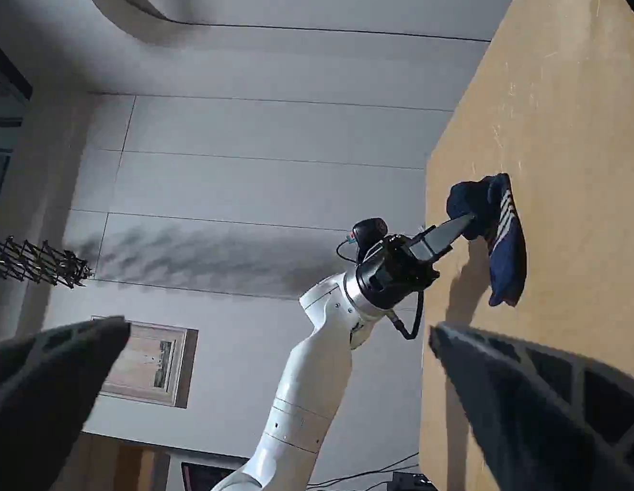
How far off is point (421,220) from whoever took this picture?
About 2.64 m.
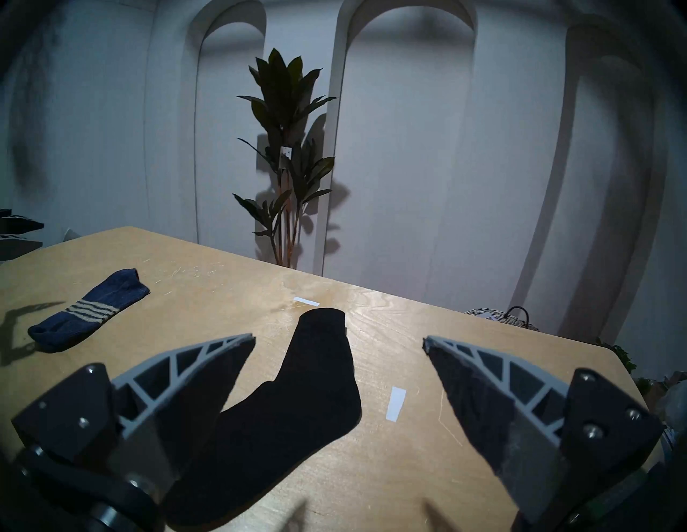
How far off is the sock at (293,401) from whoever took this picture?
About 0.23 m.
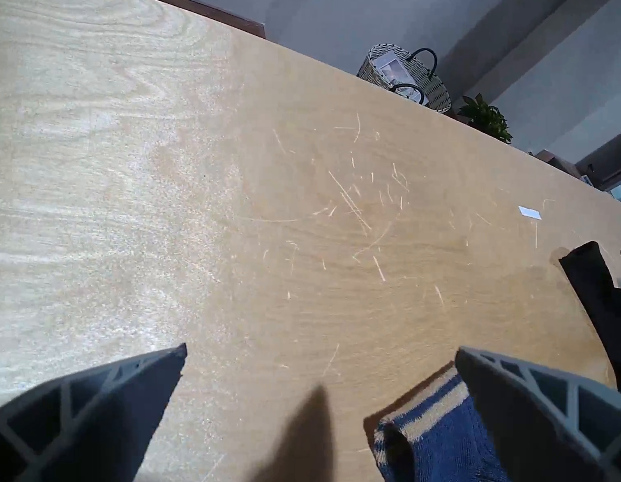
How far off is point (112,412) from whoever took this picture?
About 0.08 m.
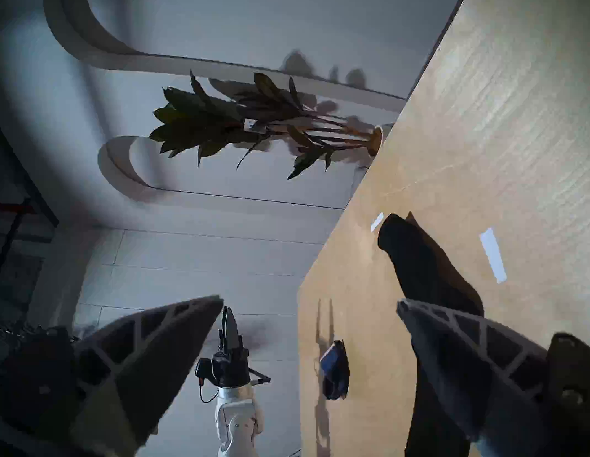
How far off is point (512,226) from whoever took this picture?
About 0.18 m.
